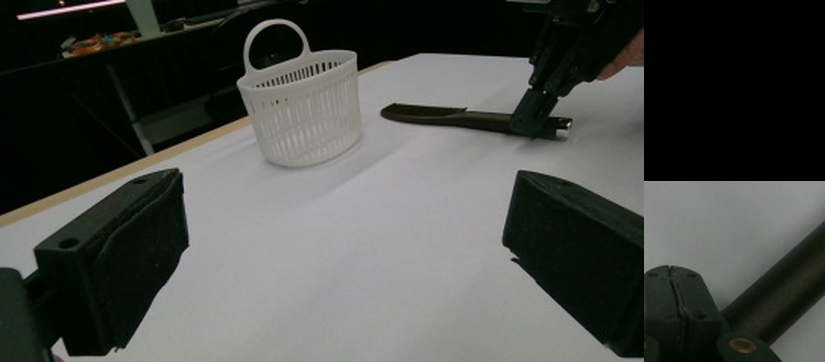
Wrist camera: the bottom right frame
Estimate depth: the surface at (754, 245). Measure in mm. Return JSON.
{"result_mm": 132}
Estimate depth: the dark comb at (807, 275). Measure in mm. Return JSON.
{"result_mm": 127}
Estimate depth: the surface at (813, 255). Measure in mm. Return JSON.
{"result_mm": 130}
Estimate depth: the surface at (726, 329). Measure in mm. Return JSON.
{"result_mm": 79}
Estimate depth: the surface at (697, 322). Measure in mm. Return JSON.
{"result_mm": 75}
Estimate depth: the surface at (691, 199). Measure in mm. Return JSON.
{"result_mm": 129}
